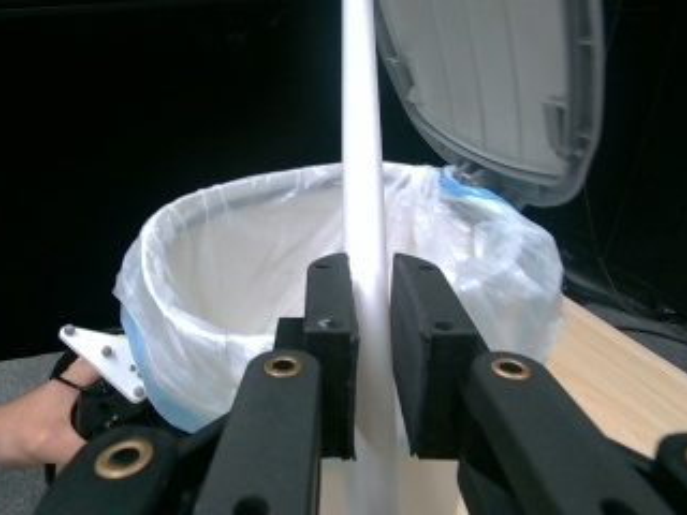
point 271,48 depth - 1.006 meters
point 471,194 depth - 0.279 meters
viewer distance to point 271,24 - 0.985 meters
